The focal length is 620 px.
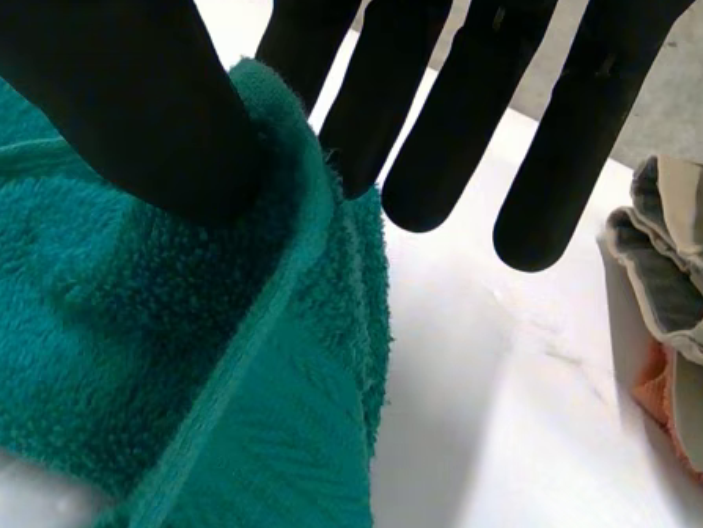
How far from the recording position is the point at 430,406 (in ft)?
0.663

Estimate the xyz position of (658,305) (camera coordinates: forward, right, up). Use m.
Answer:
(0.250, 0.123, -0.017)

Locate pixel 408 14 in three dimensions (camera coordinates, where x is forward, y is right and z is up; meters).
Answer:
(0.125, 0.012, 0.051)

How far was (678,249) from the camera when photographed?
240 millimetres

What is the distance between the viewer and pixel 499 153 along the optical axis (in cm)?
44.1

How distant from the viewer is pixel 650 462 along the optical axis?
8.58 inches

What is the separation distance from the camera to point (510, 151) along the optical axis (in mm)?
453

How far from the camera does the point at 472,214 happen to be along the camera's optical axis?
33.9 cm

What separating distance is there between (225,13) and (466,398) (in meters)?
0.414

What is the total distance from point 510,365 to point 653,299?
7.0 cm

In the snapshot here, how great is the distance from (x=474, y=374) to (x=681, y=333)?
6.9 centimetres

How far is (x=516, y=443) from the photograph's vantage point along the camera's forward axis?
202mm

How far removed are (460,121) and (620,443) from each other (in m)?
0.153

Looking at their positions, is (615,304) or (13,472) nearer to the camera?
(13,472)

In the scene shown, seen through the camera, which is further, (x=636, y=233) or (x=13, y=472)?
(x=636, y=233)

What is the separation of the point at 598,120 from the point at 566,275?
216 millimetres

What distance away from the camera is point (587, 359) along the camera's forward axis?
260mm

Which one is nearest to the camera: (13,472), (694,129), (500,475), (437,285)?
(13,472)

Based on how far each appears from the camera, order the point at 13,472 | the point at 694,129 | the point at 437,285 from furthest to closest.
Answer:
the point at 694,129 > the point at 437,285 > the point at 13,472

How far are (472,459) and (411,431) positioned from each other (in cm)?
2.0

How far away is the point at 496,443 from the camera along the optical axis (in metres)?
0.199

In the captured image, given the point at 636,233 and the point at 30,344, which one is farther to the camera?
the point at 636,233

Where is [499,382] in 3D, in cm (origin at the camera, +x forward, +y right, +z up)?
(22.6, 5.3, -4.3)
